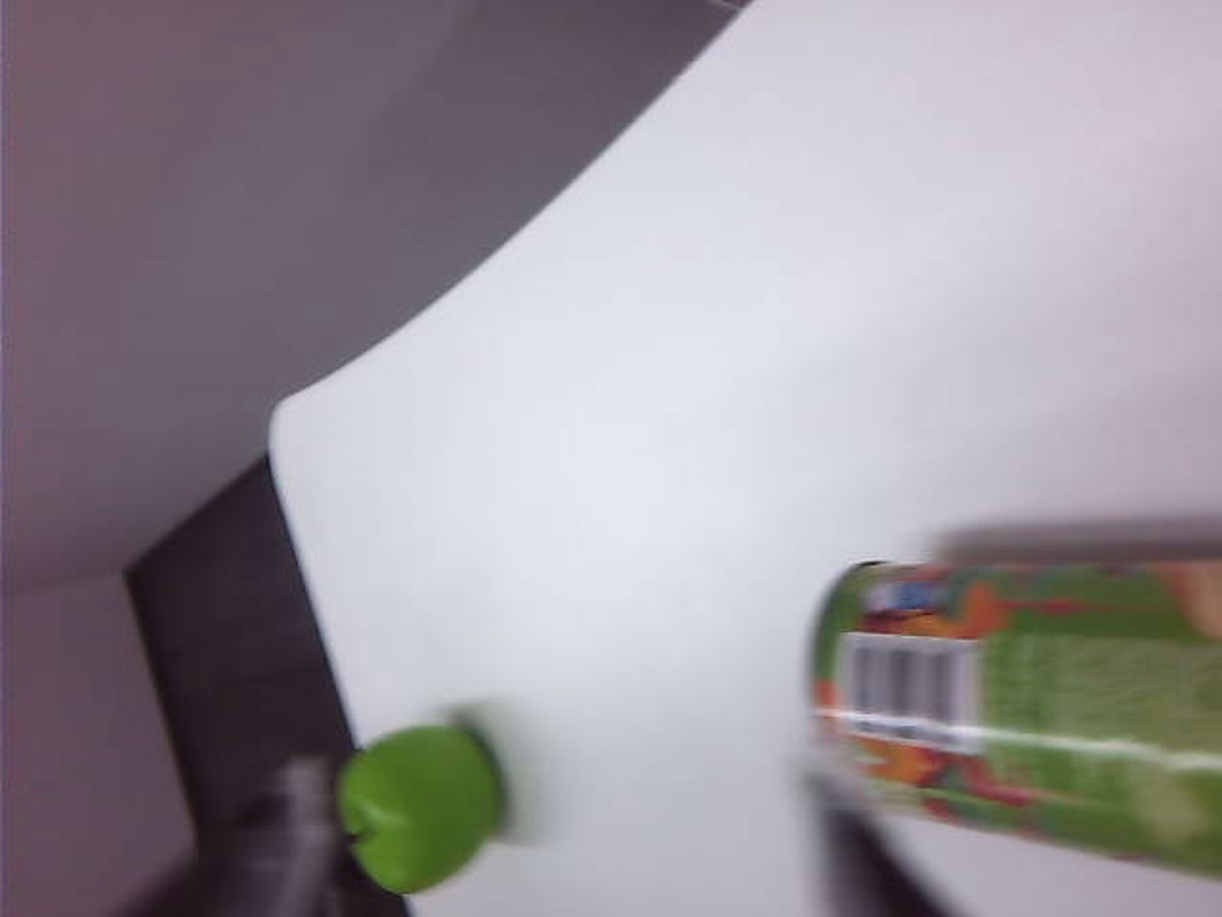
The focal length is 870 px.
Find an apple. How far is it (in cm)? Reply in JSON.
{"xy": [421, 805], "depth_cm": 42.5}
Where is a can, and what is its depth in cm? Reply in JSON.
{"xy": [1032, 719], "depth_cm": 18.3}
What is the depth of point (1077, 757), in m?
0.176
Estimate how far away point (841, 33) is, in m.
0.263
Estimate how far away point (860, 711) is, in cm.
21.1
